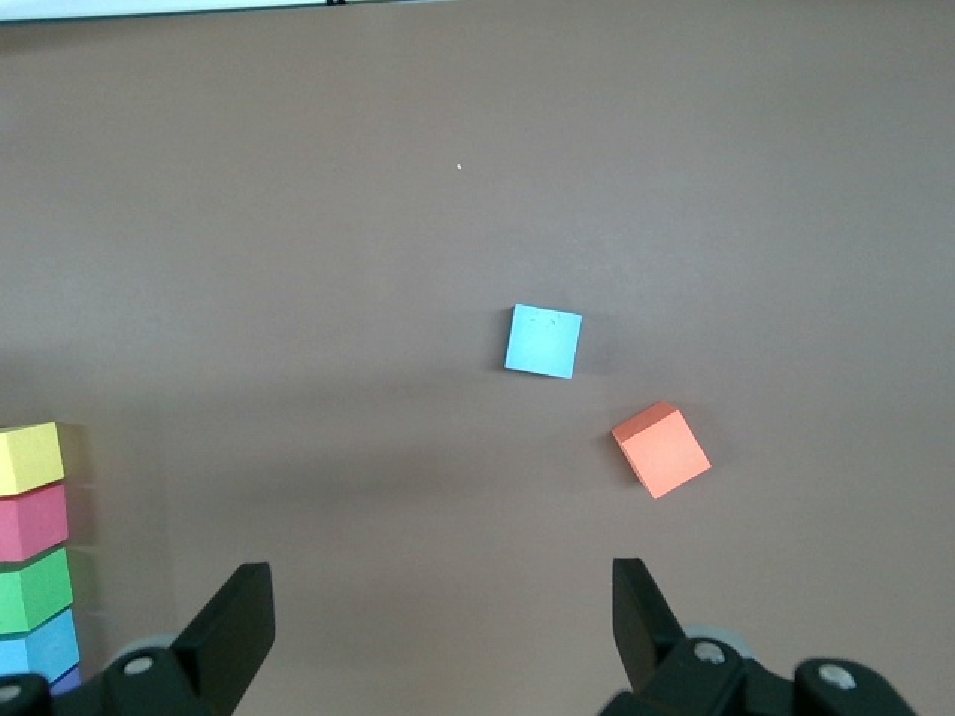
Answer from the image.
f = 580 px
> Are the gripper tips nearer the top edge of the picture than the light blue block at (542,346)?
No.
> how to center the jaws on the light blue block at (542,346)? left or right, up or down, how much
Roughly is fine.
Right by 3 in, up by 1 in.
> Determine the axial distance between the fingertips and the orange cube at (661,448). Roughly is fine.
Around 14 in.
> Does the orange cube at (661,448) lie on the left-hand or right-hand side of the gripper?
Right.
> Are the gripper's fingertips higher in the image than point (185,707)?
Yes.
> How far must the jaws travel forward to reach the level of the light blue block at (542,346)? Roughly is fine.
Around 14 in.
